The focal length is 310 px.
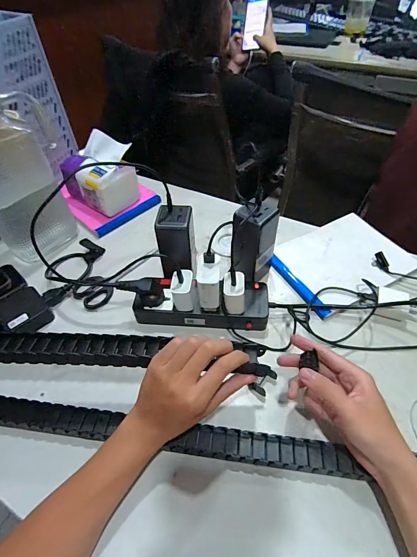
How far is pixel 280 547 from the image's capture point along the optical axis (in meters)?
0.307

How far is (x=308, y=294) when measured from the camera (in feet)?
1.623

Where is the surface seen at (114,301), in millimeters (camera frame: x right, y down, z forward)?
(-157, 38, 522)

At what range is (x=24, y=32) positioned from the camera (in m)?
0.589

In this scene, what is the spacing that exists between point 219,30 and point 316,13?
131.2cm

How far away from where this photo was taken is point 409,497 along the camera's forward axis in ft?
0.915

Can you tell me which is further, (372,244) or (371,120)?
(371,120)

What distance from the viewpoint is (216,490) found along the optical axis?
13.36 inches

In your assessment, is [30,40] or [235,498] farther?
[30,40]

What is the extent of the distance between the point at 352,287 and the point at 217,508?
366 mm

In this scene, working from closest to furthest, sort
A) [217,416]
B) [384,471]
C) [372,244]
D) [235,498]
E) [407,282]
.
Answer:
[384,471] → [235,498] → [217,416] → [407,282] → [372,244]

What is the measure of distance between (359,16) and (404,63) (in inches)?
17.12

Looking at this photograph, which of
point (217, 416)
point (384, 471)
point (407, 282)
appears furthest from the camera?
point (407, 282)

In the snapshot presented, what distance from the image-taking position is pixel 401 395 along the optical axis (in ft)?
1.308

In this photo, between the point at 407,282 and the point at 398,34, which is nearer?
the point at 407,282

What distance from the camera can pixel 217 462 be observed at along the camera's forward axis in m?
0.361

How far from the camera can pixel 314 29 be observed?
5.174 ft

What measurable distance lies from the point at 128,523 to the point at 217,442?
116mm

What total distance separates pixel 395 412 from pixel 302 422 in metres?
0.120

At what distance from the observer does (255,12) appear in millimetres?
1148

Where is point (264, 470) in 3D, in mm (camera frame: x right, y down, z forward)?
(62, 213, 350)

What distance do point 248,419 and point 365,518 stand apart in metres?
0.147

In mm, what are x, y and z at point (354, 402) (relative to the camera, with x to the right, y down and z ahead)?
(143, 121, 308)
